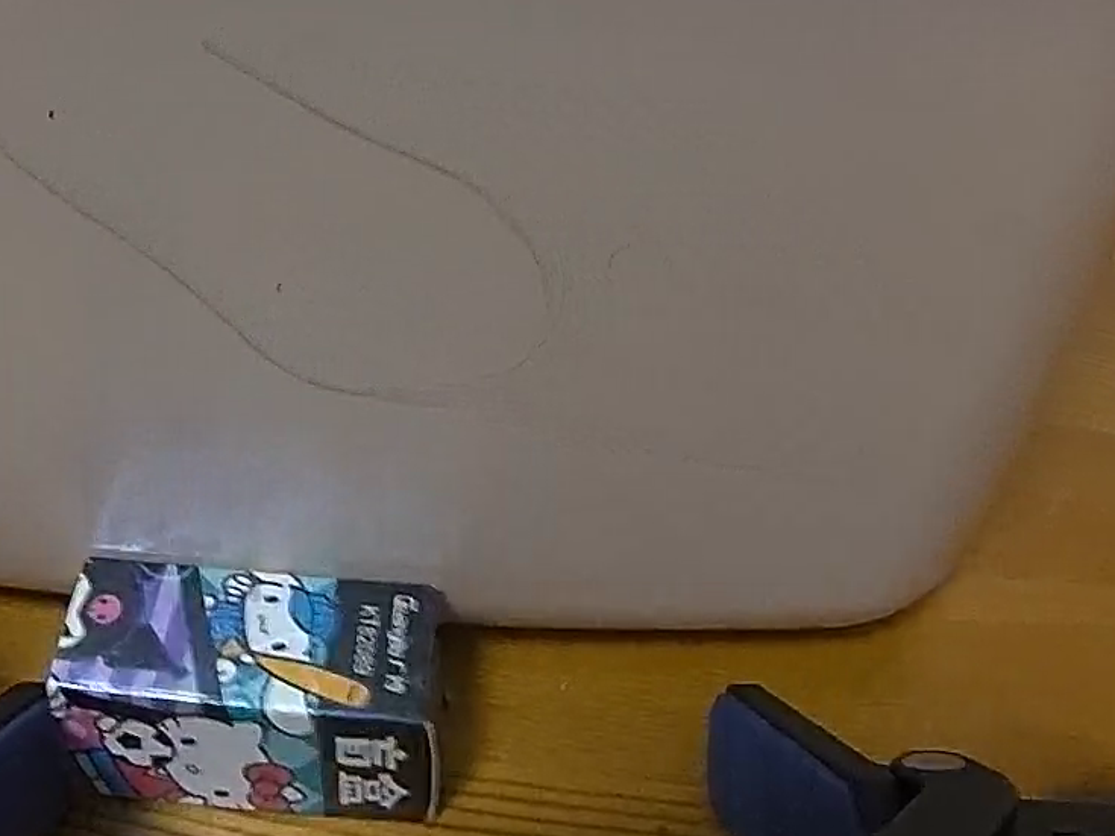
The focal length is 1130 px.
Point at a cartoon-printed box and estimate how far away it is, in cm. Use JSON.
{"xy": [196, 685], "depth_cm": 12.3}
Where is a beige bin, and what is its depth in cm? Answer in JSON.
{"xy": [549, 170], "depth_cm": 10.8}
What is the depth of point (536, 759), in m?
0.157
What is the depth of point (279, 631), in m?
0.143
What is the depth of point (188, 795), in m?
0.143
